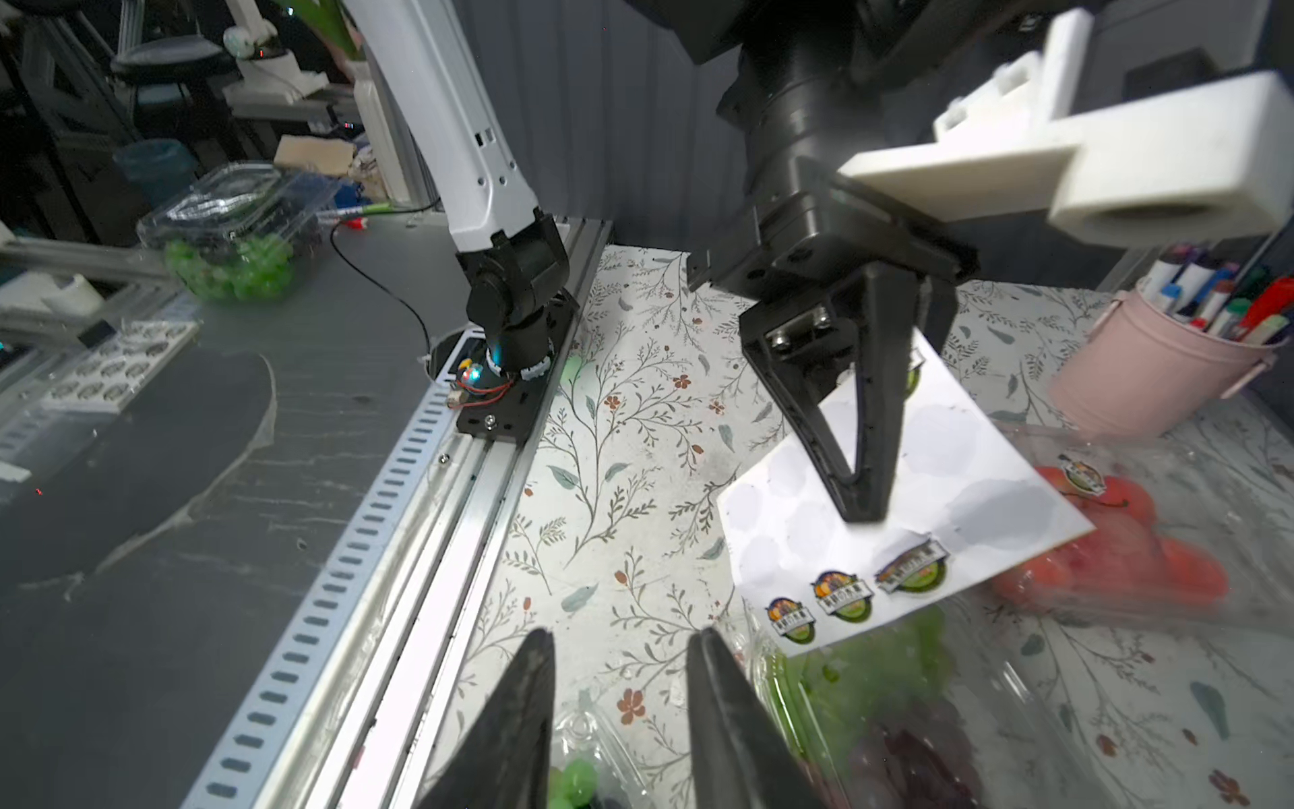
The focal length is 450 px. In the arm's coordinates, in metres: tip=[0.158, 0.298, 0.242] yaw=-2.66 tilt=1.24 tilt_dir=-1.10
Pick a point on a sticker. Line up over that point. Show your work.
Sticker: pixel (842, 594)
Going straight down, the gripper lands at: (611, 797)
Offset right in the picture ≈ 0.075 m
Offset up in the picture ≈ 0.034 m
Picture right, in the arm's axes = (cos(yaw), sin(yaw)) = (cos(-2.66), sin(-2.66)) = (-0.886, -0.463)
Picture up, in the arm's axes = (-sin(yaw), cos(yaw)) = (0.463, -0.886)
Move = offset right × picture right + offset up × picture up = 0.075 × (-0.886, -0.463) + 0.034 × (0.463, -0.886) = (-0.051, -0.065) m
Target = tip + move = (0.158, 0.298) + (-0.051, -0.065) = (0.107, 0.233) m
Length of the move = √((-0.051)² + (-0.065)²) = 0.083 m
Lined up before the move (within 0.02 m)? 0.083 ≥ 0.02, so no
